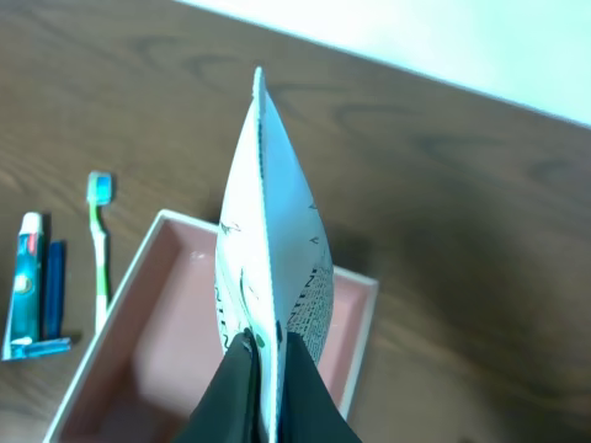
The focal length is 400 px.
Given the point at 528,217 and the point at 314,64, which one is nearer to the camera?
the point at 528,217

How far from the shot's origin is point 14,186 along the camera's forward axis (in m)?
0.431

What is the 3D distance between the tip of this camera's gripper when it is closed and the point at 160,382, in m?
0.314

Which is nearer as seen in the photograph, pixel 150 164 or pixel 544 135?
pixel 150 164

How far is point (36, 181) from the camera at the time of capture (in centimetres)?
43.5

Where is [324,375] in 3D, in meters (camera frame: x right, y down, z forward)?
(0.026, 0.144, 0.375)

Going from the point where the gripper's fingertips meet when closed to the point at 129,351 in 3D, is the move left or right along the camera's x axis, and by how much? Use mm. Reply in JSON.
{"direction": "left", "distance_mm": 146}

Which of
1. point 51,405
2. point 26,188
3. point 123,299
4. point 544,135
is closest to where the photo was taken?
point 123,299

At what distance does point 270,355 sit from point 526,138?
0.527 m

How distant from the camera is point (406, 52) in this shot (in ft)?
1.666

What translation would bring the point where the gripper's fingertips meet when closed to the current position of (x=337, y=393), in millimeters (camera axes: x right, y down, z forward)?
(40, 99, 218)

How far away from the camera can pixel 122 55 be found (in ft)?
1.691

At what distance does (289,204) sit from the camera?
0.094 meters

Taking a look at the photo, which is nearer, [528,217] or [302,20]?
[528,217]

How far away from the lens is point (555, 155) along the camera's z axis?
1.624ft

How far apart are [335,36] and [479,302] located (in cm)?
36.7

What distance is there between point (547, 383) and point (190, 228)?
0.362m

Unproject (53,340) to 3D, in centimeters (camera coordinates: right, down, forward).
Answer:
(-23.3, 11.5, 36.7)

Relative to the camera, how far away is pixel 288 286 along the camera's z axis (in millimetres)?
90

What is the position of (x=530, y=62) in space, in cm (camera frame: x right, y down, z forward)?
(25.9, -17.7, 46.0)

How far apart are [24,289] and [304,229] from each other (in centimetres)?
38.1

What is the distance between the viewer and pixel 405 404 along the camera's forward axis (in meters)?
0.374

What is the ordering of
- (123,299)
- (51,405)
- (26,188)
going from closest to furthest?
(123,299) < (51,405) < (26,188)

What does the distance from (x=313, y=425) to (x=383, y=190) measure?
418 mm

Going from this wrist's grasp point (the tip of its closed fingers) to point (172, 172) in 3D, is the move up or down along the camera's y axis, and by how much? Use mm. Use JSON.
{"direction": "up", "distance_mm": 91}

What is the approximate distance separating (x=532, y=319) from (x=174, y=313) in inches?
14.05

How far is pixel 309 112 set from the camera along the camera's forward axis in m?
0.497
